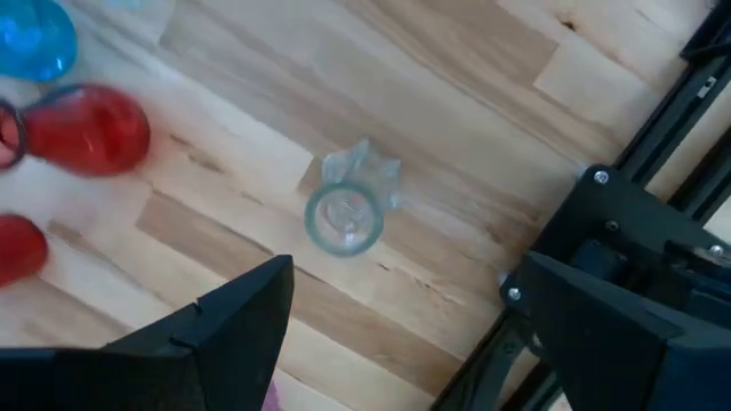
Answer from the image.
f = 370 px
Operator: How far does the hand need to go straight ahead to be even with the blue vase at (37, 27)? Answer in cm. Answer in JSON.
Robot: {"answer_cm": 17.9}
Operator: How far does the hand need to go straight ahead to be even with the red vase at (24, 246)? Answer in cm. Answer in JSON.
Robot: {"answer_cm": 17.1}
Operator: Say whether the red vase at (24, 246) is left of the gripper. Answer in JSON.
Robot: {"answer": true}
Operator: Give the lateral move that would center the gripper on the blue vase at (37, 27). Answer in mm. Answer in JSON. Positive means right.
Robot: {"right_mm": -239}
